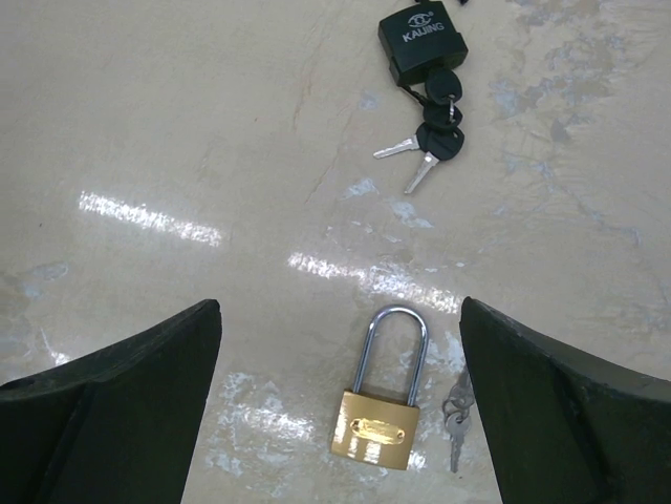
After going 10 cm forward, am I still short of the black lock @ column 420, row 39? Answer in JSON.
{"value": true}
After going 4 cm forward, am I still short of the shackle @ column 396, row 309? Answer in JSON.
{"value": true}
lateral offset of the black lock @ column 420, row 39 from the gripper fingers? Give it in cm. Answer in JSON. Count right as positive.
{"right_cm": 5.8}
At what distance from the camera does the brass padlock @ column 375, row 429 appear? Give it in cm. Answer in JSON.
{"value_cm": 29.1}
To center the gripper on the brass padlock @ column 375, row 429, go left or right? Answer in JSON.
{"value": "right"}
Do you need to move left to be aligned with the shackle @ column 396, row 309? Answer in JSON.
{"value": false}
